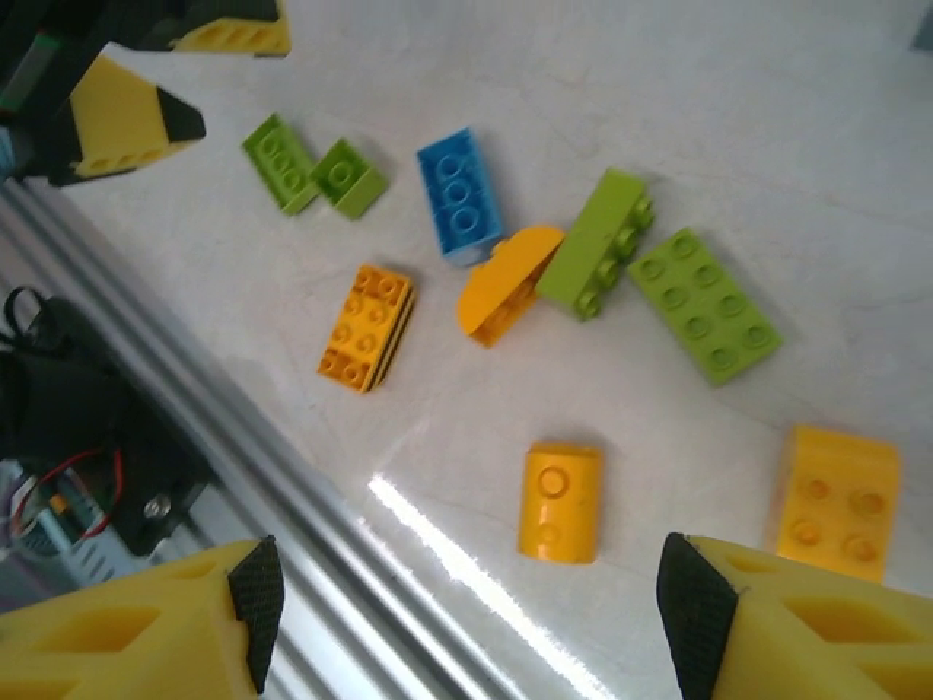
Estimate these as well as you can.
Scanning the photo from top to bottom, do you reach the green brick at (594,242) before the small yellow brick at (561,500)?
yes
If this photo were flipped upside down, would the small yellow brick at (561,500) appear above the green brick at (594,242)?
yes
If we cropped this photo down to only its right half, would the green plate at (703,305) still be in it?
yes
